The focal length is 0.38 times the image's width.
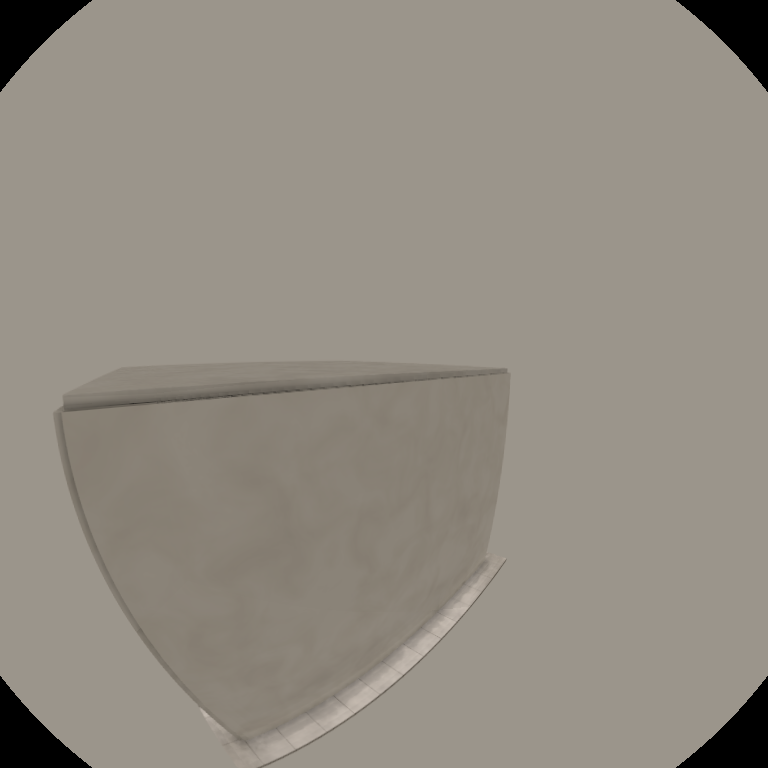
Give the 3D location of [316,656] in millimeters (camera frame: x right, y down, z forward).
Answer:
(-445, 1798, 1281)

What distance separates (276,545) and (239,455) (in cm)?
47.8

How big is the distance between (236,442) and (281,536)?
1.645 ft

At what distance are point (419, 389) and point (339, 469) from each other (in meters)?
0.724

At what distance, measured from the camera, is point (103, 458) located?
0.601m

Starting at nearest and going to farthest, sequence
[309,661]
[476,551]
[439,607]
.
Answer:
1. [309,661]
2. [439,607]
3. [476,551]

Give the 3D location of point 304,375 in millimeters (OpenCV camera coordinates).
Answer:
(-391, -42, 1395)

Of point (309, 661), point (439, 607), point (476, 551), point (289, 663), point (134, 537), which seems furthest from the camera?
point (476, 551)

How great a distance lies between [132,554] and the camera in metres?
0.637

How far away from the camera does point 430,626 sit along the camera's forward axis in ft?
7.492

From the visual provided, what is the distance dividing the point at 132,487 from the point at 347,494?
3.332 feet

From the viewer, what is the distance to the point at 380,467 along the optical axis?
1.587m

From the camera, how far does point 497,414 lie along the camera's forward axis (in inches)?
113.74

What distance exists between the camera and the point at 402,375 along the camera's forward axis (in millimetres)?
1726

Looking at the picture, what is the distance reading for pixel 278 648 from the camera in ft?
3.546

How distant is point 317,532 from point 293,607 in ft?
1.607

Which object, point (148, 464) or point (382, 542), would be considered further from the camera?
point (382, 542)

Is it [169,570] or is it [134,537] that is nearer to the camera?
[134,537]

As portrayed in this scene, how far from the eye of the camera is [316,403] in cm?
124.3

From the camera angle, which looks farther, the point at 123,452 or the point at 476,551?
the point at 476,551

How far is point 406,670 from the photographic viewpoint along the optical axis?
1717 millimetres

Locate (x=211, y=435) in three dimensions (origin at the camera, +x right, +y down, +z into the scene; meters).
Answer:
(-0.617, 0.184, 0.904)

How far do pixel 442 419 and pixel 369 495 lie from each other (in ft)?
2.610
